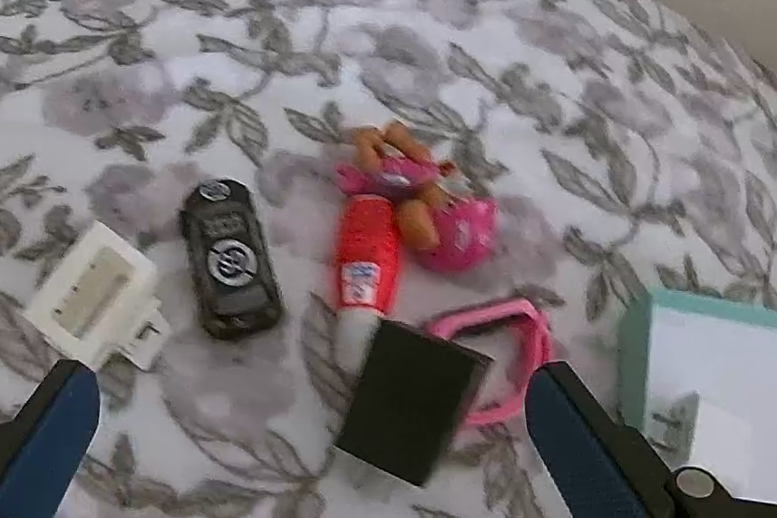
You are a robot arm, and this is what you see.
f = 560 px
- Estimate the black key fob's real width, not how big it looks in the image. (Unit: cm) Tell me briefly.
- Looks like 3.2 centimetres.
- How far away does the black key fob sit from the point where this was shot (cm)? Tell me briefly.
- Roughly 20.7 centimetres.
